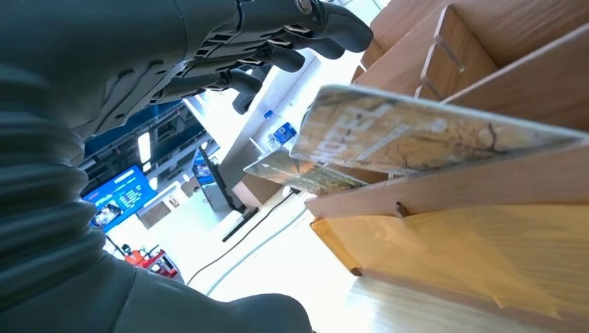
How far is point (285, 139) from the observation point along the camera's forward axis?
853mm

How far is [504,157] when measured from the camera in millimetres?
72
